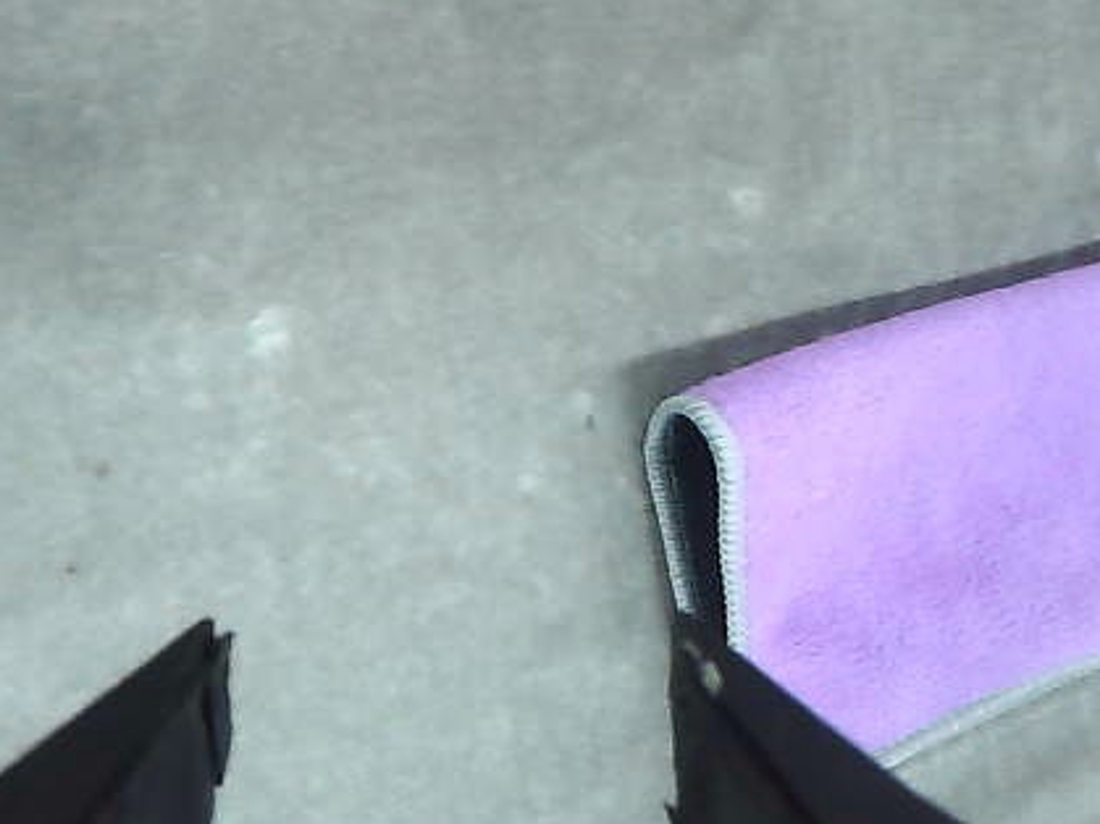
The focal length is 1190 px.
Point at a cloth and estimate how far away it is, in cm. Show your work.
Pixel: (985, 492)
Edge pixels: (929, 307), (1045, 686)
Apparent span = √((1045 − 929)² + (686 − 307)²) = 396 px
True span ≈ 11.1 cm
Depth = focal length × true span ÷ apparent span = 1190 × 11.1 ÷ 396 = 33.4 cm
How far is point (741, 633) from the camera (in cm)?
27.9
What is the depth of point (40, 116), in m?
0.23
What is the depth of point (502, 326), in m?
0.27
